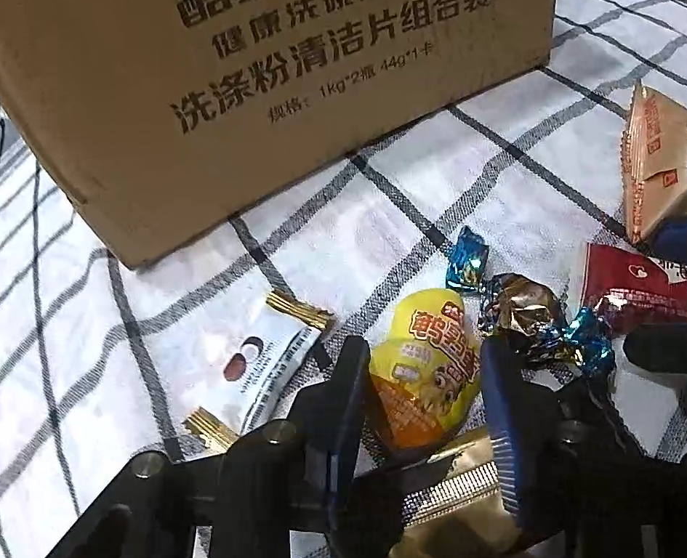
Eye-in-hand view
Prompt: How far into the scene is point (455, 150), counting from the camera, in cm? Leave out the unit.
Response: 18.1

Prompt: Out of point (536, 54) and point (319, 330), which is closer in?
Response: point (319, 330)

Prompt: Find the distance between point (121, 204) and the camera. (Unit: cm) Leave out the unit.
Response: 15.4

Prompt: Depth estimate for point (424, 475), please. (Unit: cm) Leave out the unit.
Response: 10.5

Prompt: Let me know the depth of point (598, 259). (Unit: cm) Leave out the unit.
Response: 12.3

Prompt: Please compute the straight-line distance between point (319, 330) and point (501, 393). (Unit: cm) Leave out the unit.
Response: 6.8

